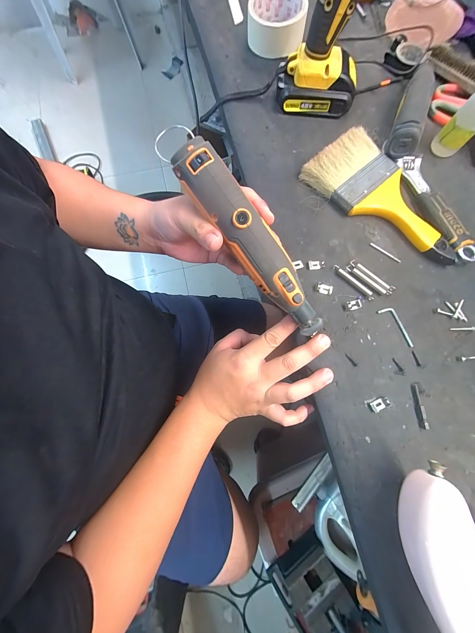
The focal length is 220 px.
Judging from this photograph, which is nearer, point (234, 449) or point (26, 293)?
point (26, 293)

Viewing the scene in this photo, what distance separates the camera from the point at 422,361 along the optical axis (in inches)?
10.58

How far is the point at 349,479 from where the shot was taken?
0.24 metres

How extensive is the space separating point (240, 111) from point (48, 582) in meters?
0.59

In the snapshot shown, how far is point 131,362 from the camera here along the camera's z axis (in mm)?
280

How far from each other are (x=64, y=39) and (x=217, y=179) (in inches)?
89.18

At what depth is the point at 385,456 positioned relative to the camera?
0.25 m

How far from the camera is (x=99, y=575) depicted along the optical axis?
0.709 feet

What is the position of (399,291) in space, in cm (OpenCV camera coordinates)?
(20.8, -3.3, 28.6)

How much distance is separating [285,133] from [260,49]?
164mm

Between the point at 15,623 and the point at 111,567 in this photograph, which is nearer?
the point at 15,623

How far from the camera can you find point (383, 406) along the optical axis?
0.26 metres

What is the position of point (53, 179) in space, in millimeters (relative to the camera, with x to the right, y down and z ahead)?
(-246, -184, 298)

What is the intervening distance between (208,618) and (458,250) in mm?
1345

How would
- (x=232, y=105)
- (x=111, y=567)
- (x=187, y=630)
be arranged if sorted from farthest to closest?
1. (x=187, y=630)
2. (x=232, y=105)
3. (x=111, y=567)

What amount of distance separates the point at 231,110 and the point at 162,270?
2.701ft

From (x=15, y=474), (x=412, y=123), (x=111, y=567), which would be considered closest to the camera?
(x=15, y=474)

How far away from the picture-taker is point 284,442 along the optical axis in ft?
2.93

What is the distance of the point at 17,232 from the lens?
0.17 meters

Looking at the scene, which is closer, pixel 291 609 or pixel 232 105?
pixel 232 105

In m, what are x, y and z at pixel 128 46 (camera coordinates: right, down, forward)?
(-0.652, -1.621, 1.338)

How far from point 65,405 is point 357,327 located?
12.40 inches

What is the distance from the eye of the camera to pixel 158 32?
141.2 centimetres
